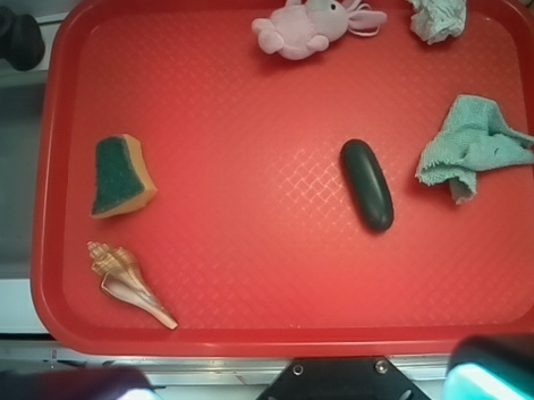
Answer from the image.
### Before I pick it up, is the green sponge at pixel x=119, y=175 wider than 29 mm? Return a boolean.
True

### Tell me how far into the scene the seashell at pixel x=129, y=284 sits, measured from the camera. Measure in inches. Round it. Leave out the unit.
11

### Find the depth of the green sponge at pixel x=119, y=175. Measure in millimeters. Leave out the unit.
294

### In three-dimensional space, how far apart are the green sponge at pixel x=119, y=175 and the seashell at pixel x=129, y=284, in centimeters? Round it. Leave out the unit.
9

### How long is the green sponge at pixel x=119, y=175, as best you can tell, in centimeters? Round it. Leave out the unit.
6

